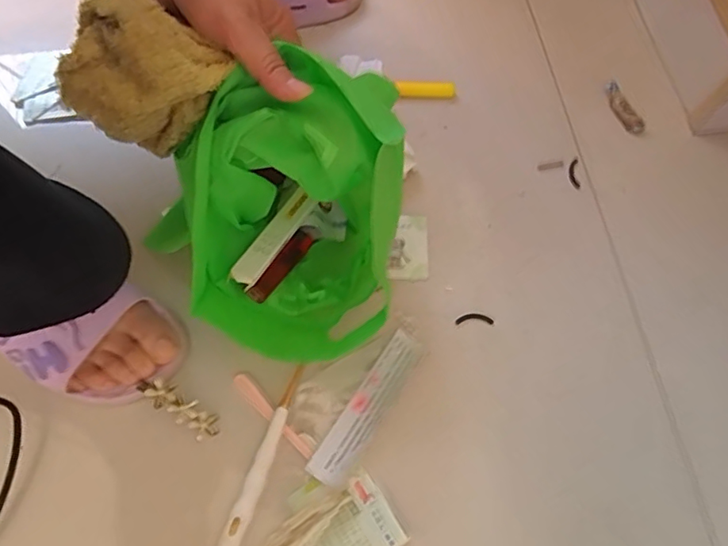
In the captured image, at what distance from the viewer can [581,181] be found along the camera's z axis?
20.35 inches

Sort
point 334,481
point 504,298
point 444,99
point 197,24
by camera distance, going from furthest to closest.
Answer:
point 444,99
point 504,298
point 334,481
point 197,24

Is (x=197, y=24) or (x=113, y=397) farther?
(x=113, y=397)

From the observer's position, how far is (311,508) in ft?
1.295

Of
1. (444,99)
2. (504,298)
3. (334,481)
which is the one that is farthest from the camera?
(444,99)

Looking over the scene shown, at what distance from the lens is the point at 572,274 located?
479 millimetres

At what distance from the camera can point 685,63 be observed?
1.815ft

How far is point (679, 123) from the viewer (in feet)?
1.809

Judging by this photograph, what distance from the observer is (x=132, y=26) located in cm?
27.0

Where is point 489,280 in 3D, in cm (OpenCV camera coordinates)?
(10.8, 0.6, 47.3)

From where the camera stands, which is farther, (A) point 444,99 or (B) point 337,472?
(A) point 444,99

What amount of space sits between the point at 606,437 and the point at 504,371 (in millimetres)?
87

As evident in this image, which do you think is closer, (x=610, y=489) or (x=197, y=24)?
(x=197, y=24)

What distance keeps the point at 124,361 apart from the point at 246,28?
0.255 meters

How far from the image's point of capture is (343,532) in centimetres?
38.8

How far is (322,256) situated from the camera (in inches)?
18.29

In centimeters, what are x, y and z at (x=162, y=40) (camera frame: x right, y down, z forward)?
(-10.2, -11.8, 28.0)

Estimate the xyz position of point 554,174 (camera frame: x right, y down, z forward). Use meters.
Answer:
(0.179, -0.092, 0.519)

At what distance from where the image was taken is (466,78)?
554 mm

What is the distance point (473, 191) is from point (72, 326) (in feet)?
1.137

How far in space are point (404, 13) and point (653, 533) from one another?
52.9 cm

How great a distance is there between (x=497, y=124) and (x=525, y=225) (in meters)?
0.109

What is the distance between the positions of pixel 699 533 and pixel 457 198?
0.316 meters
